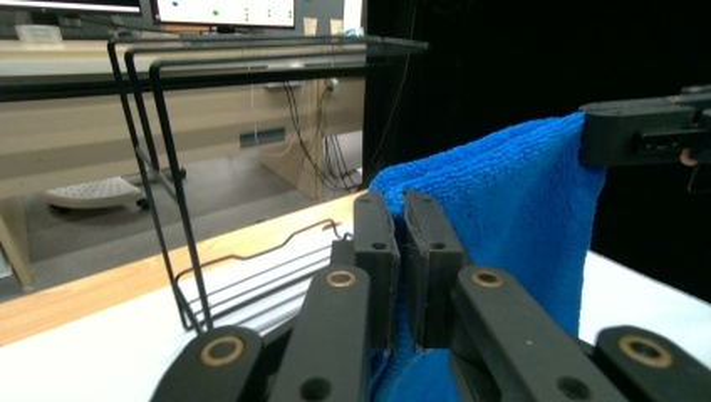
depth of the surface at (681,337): 38.5 cm
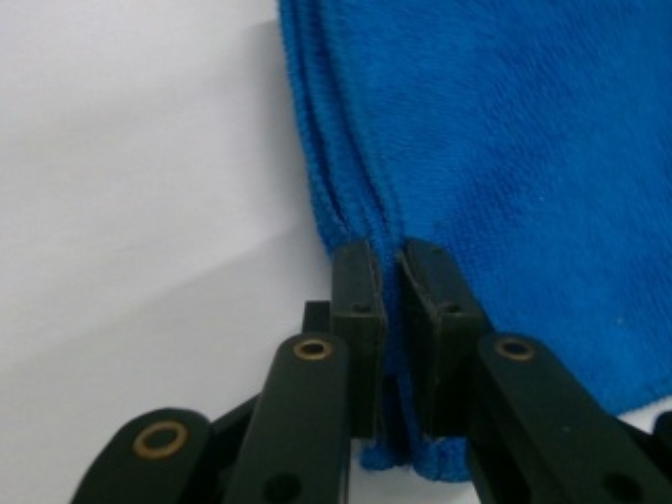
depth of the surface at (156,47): 14.7 cm
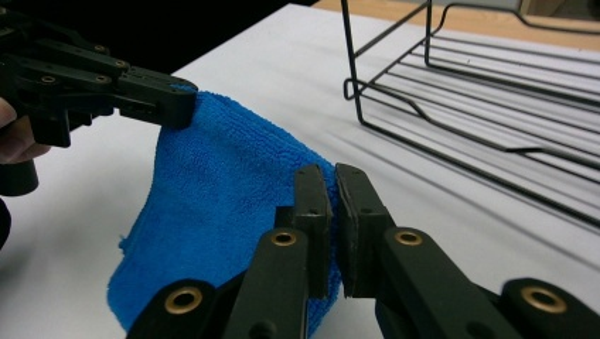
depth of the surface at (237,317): 4.8 cm
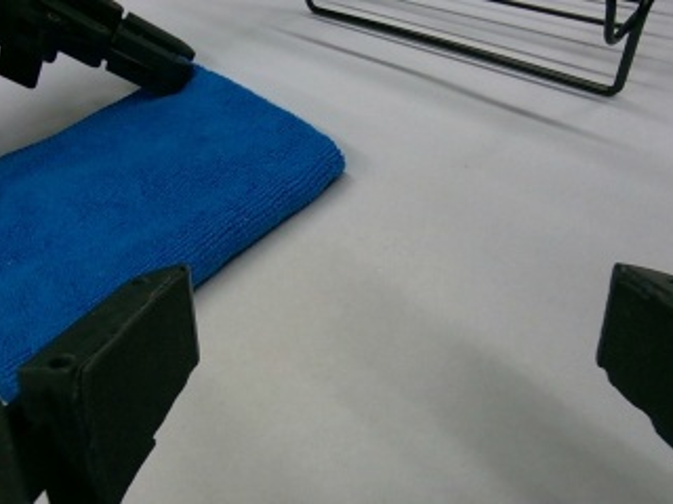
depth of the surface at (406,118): 21.7 cm
